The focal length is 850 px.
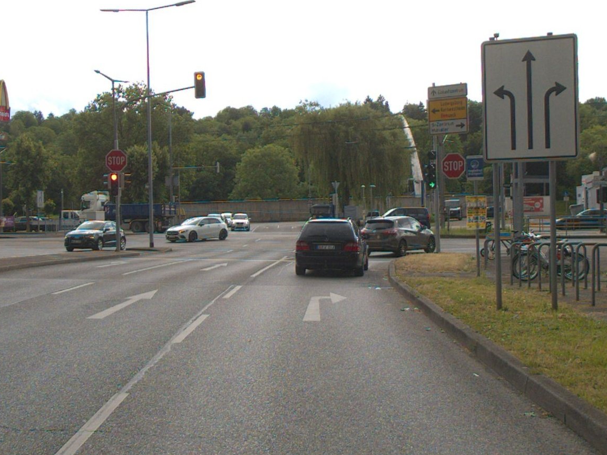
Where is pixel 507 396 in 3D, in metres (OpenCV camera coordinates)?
(1.72, 1.36, 7.31)

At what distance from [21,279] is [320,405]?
14.2 m

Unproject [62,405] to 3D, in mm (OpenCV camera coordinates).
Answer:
(-1923, 1357, 6735)

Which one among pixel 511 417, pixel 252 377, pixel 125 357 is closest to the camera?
pixel 511 417

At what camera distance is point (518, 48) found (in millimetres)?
11727

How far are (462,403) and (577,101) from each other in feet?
19.4

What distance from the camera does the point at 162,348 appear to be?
9576 mm

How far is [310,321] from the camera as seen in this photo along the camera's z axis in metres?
11.9

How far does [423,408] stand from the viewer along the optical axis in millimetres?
6808

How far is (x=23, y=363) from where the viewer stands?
850cm

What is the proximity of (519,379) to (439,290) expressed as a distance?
735 cm

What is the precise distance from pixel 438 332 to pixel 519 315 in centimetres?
103

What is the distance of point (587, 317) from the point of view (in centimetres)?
1102

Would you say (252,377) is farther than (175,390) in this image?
Yes

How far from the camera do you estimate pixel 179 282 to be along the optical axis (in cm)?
1924

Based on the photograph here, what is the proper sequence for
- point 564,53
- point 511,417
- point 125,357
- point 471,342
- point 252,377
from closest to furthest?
point 511,417
point 252,377
point 125,357
point 471,342
point 564,53

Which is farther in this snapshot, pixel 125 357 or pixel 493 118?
pixel 493 118

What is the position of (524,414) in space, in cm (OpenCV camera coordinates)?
(170, 137, 666)

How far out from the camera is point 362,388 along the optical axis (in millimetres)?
7482

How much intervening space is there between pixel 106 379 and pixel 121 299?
740 cm

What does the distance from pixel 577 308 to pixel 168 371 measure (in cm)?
685

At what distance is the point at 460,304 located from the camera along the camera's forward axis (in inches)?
496

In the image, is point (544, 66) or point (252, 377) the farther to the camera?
point (544, 66)
